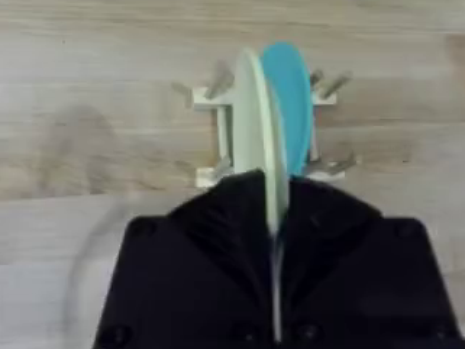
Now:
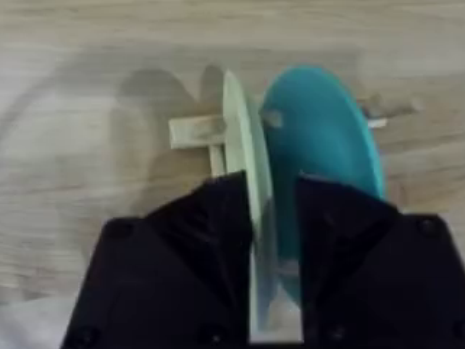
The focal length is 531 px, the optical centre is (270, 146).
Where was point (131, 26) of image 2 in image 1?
[171, 33]
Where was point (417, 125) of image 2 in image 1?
[362, 110]
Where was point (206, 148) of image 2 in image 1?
[215, 109]
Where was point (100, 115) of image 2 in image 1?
[148, 83]
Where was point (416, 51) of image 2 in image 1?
[360, 62]
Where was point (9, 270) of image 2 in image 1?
[83, 173]
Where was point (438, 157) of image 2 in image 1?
[377, 133]
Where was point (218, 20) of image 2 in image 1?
[226, 33]
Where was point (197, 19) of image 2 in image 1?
[213, 32]
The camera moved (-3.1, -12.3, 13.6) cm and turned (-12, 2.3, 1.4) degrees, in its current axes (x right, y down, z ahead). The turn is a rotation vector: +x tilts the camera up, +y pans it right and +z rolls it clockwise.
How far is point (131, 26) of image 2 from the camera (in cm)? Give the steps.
Same point in image 1: (171, 33)
Lens distortion: small
Without the rotation = (171, 33) rotated by (12, -2.3, -1.4) degrees = (136, -89)
Shift in y = -89 - 26 = -115 px
Pixels from centre = -89 - 146 = -235 px
Depth = (focal length * move down - pixels from centre * move ahead) / shift = (531 * (-12.3) - (-235) * 13.6) / (-115) = (-6531.3 - (-3196)) / (-115) = -3335.3 / (-115) = 29.0 cm
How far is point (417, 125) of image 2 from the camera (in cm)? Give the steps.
Same point in image 1: (362, 110)
Lens distortion: small
Without the rotation = (362, 110) rotated by (12, -2.3, -1.4) degrees = (341, -7)
Shift in y = -7 - 125 = -132 px
Pixels from centre = -7 - 146 = -153 px
Depth = (focal length * move down - pixels from centre * move ahead) / shift = (531 * (-12.3) - (-153) * 13.6) / (-132) = (-6531.3 - (-2080.8)) / (-132) = -4450.5 / (-132) = 33.7 cm
